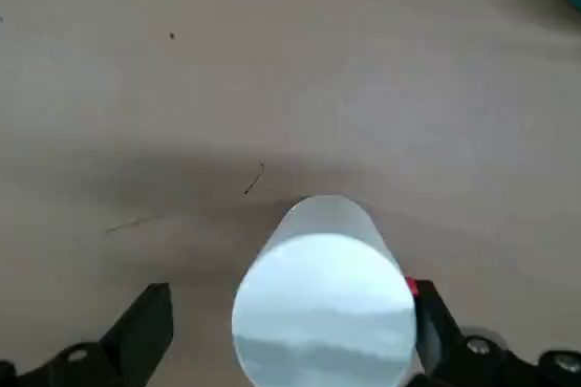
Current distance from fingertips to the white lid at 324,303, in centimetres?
3.6 centimeters
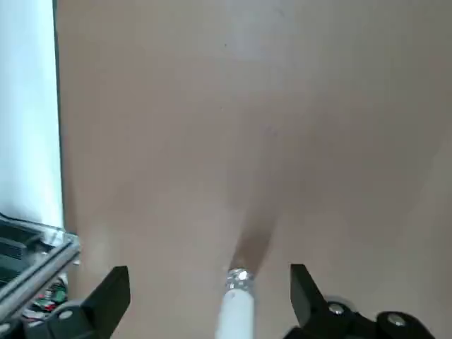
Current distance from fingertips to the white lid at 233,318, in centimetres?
35.2 centimeters
